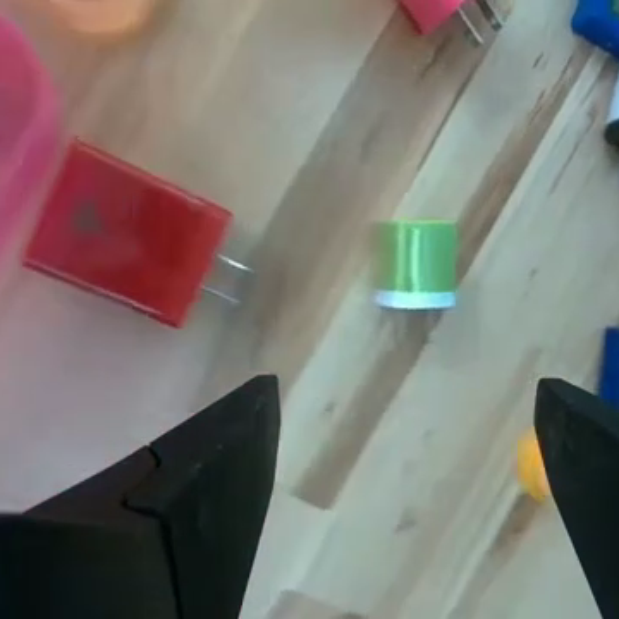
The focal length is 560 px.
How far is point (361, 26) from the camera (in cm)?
22.3
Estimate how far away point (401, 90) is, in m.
0.23
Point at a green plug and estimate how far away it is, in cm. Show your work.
Location: (413, 263)
Edges: (416, 220), (416, 310)
Size in pixels = 310 − 220 = 90 px
Actual size ≈ 3.4 cm
Distance = focal length × actual size / size in pixels = 560 × 3.4 / 90 = 21.2 cm
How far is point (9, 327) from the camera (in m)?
0.20
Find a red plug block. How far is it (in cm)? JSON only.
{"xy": [129, 231], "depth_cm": 18.5}
